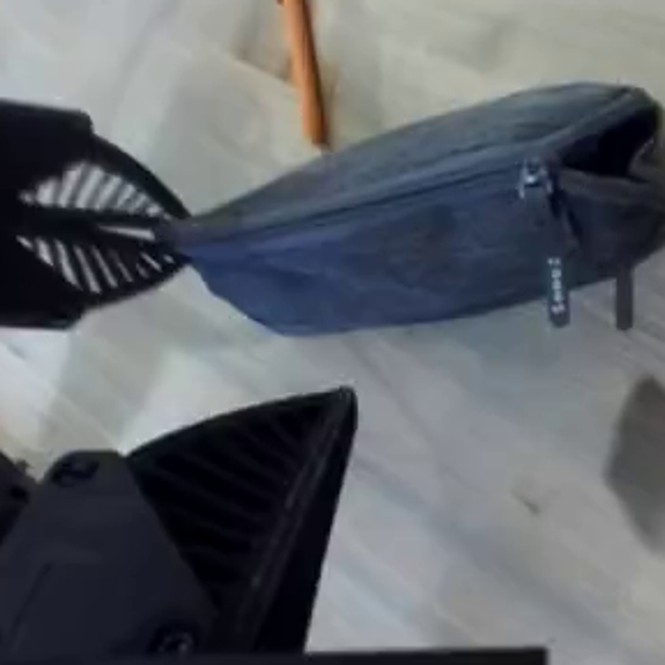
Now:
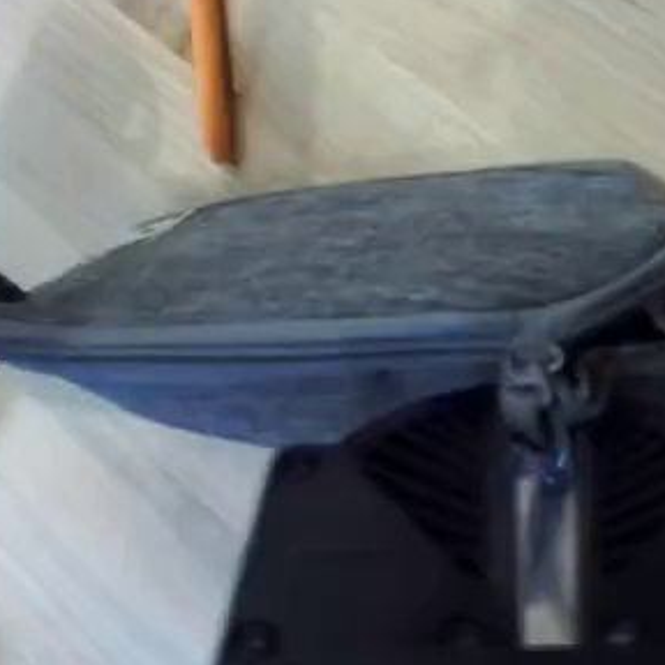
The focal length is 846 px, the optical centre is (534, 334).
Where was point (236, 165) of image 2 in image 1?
[328, 145]
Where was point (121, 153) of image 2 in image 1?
[243, 155]
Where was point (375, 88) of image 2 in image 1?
[421, 75]
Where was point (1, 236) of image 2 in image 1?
hidden
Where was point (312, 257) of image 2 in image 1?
[396, 144]
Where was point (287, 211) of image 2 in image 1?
[373, 138]
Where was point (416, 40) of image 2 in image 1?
[447, 38]
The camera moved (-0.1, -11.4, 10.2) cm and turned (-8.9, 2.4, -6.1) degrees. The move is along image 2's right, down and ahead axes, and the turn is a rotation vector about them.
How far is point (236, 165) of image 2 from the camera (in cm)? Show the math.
In image 1: (328, 145)
Lens distortion: small
With the camera's turn undone = (328, 145) rotated by (8.9, -2.4, 6.1) degrees = (308, -27)
Shift in y = -27 - 165 = -192 px
Pixels from centre = -27 - 334 = -361 px
Depth = (focal length × move down - pixels from centre × move ahead) / shift = (846 × (-11.4) - (-361) × 10.2) / (-192) = (-9644.4 - (-3682.2)) / (-192) = -5962.2 / (-192) = 31.1 cm
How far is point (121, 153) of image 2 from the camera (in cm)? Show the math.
In image 1: (243, 155)
Lens distortion: small
With the camera's turn undone = (243, 155) rotated by (8.9, -2.4, 6.1) degrees = (216, -27)
Shift in y = -27 - 153 = -180 px
Pixels from centre = -27 - 334 = -361 px
Depth = (focal length × move down - pixels from centre × move ahead) / shift = (846 × (-11.4) - (-361) × 10.2) / (-180) = (-9644.4 - (-3682.2)) / (-180) = -5962.2 / (-180) = 33.1 cm
